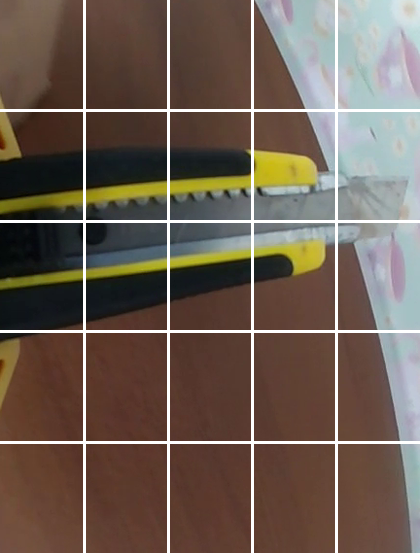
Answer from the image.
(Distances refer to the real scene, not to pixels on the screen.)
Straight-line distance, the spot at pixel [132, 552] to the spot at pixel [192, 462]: 0.08 m.
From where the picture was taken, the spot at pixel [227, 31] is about 0.34 m away.
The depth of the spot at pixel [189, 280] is 0.08 m.
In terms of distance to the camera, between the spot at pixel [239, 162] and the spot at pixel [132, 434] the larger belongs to the spot at pixel [132, 434].
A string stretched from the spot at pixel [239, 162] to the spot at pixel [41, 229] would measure 0.04 m.
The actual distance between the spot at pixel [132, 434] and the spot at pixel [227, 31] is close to 0.36 m.
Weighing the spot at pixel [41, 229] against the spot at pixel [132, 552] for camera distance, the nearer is the spot at pixel [41, 229].
